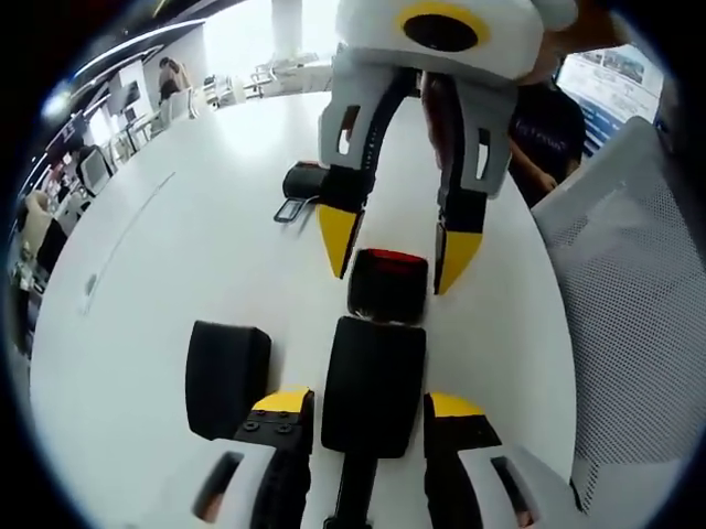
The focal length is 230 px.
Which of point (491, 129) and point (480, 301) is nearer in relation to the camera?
point (491, 129)

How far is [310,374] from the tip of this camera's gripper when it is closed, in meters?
0.04

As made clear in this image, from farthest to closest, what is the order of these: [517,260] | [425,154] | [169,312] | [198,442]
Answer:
[425,154], [517,260], [169,312], [198,442]

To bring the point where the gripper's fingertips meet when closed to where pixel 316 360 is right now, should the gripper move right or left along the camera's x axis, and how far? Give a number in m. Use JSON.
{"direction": "left", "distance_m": 0.034}

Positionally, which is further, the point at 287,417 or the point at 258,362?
the point at 258,362

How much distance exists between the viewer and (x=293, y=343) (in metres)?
0.14

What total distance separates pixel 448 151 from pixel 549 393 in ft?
0.61

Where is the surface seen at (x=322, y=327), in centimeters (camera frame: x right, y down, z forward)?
(-2.7, 3.0, 14.8)

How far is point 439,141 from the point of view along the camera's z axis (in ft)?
0.38

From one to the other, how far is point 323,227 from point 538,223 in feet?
0.88

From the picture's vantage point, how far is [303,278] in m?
0.17

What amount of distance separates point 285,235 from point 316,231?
0.03 metres

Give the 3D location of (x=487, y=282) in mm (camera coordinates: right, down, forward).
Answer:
(100, 1, 172)

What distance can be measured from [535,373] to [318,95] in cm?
71.7

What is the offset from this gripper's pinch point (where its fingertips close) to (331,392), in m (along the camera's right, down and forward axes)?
(-0.020, -0.005, -0.013)

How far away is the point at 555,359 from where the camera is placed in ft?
0.45

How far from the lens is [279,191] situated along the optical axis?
0.22 meters

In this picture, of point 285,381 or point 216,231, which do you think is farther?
point 216,231

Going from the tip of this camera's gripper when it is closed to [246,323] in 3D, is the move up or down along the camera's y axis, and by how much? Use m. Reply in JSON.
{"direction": "up", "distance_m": 0.029}

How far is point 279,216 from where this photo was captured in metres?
0.19

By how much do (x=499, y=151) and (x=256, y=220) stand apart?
20.1 centimetres

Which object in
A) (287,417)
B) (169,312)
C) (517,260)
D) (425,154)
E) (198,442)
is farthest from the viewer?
(425,154)

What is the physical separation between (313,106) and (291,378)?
1.755ft

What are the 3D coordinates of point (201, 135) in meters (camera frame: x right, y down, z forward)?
(-0.378, -0.339, 0.357)

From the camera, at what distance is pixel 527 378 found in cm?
13.0

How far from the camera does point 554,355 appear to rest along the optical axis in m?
0.14

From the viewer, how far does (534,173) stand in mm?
585
